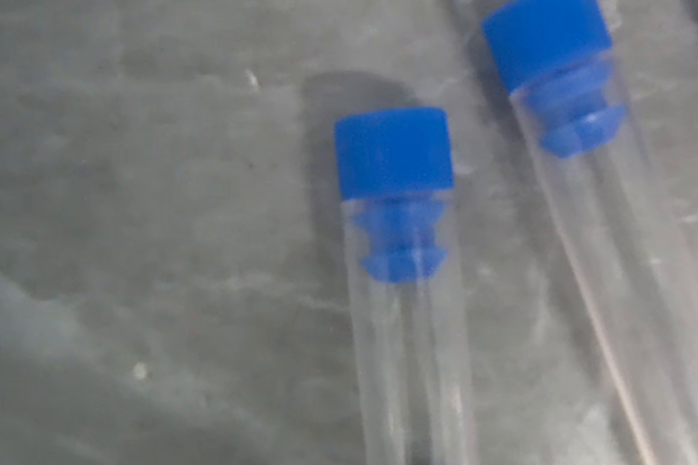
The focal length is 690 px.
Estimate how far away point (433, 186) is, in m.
0.090
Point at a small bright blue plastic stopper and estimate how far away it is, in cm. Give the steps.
Location: (392, 147)
Edge pixels: (388, 109), (408, 282)
Size in the image = sqrt((408 - 388)^2 + (282 - 109)^2) = 174 px
True size ≈ 2.2 cm
Depth = focal length * true size / size in the image = 690 * 2.2 / 174 = 8.7 cm
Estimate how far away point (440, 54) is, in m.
0.098
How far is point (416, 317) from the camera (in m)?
0.095
